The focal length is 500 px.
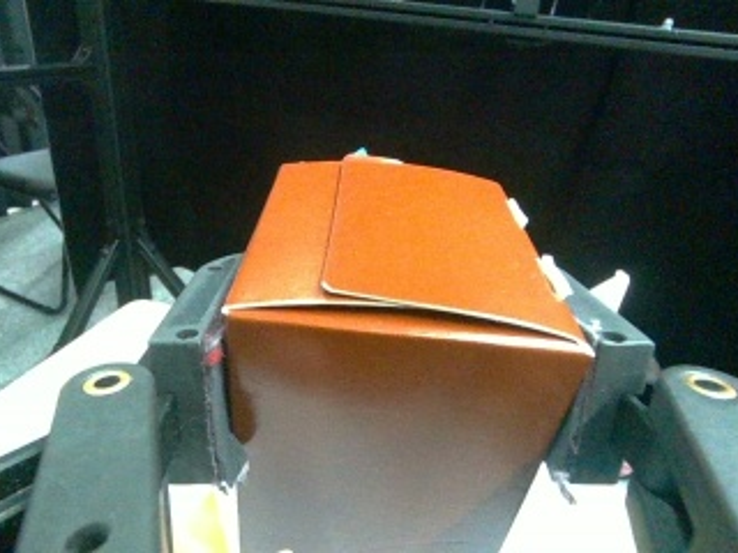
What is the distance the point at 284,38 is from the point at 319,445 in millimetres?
1244

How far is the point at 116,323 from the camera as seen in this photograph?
57.7 cm

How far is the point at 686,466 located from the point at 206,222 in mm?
1477

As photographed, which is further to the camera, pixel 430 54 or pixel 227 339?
pixel 430 54

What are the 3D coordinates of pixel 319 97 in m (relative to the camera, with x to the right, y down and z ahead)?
(-0.121, -0.426, 1.190)

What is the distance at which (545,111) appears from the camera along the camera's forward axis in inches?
41.34

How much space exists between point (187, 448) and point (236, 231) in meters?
1.394

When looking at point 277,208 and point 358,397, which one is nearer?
point 358,397

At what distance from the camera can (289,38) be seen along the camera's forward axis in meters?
1.160

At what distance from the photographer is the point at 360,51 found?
3.674ft

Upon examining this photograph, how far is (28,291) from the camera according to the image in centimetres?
164.4

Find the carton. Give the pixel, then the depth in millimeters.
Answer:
[395,390], 77 millimeters

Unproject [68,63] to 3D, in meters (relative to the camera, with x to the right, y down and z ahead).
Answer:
(-0.730, -0.517, 1.152)

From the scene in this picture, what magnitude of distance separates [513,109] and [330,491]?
1.094m

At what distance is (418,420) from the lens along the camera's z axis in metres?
0.080

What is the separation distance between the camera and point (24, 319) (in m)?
1.515

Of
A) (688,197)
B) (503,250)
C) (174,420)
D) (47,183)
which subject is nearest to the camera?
(174,420)

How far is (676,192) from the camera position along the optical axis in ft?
3.386
